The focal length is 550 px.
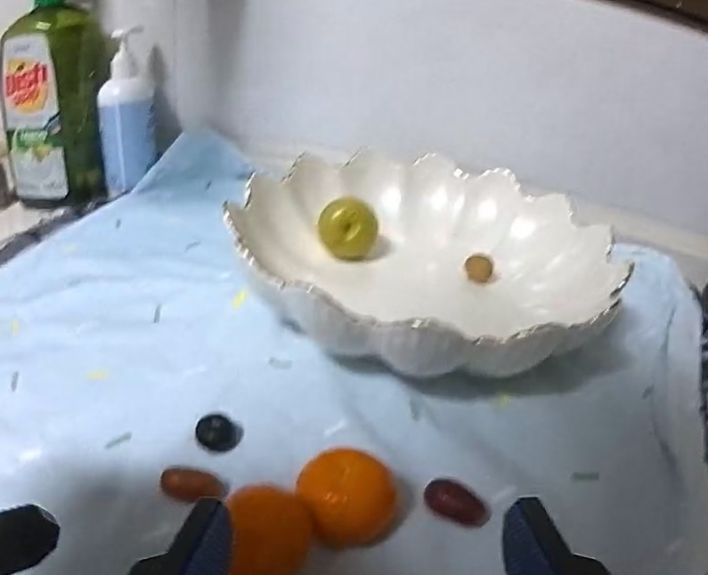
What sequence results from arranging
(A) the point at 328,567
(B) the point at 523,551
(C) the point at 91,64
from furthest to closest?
(C) the point at 91,64 → (A) the point at 328,567 → (B) the point at 523,551

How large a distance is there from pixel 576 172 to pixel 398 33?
20.7 centimetres

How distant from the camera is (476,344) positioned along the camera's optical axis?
0.874 ft

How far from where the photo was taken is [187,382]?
0.31 meters

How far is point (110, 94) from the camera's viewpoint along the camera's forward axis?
0.50 m

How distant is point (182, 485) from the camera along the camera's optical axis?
0.23 metres

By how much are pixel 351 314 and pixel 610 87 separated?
338 mm

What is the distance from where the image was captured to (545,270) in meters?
0.41

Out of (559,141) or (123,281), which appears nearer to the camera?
(123,281)

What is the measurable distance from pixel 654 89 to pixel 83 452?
512 millimetres

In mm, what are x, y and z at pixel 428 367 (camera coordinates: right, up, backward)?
(40, -42, -286)

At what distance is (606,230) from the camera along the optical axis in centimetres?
39.1

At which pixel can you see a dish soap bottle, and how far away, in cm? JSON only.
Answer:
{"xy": [40, 102], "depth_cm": 47.1}

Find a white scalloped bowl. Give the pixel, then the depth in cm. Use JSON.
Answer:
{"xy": [432, 352], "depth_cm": 27.4}

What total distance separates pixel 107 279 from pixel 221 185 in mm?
190

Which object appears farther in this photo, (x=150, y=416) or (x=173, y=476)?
(x=150, y=416)

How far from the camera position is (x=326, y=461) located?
228 mm

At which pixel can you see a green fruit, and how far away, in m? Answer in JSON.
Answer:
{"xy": [347, 227], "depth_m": 0.419}

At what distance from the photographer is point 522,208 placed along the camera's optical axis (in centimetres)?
45.9

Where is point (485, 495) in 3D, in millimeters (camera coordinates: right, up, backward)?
(64, -100, -248)
